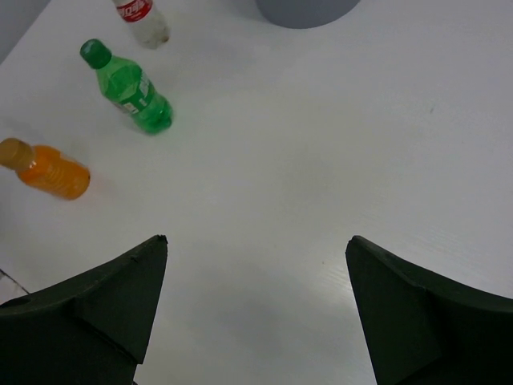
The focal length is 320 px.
Question: In a mirrored copy of the camera image, which side of the orange bottle at pixel <42, 168> would the green bottle at pixel <123, 82> appear on: right or left?
a: left
b: right
Answer: a: left

Question: Leave the rightmost of the two items and take the other. Which one gets taken, the orange bottle at pixel <42, 168> or the green bottle at pixel <123, 82>?
a: the green bottle
b: the orange bottle
Answer: b: the orange bottle

Question: Discarding the one that sits lower in the picture, which of the green bottle at pixel <123, 82> or the orange bottle at pixel <42, 168> is kept?
a: the green bottle
b: the orange bottle
Answer: a: the green bottle

